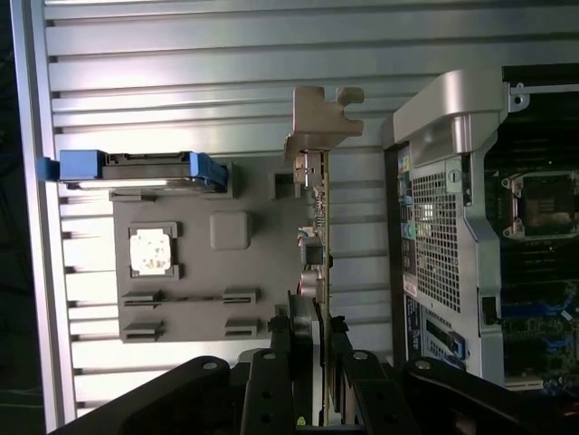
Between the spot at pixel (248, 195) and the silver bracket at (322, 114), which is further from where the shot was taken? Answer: The spot at pixel (248, 195).
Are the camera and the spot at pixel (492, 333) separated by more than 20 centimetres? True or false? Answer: True.
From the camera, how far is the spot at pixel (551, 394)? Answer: 40.2 centimetres.
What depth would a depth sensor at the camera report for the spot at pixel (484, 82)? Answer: 23.9 centimetres.
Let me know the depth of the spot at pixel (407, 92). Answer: 40.5 centimetres.
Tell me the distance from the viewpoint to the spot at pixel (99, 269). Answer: 41.1 centimetres.
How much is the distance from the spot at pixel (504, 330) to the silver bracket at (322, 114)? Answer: 39.4 centimetres.
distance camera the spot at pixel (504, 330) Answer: 40.0 centimetres.
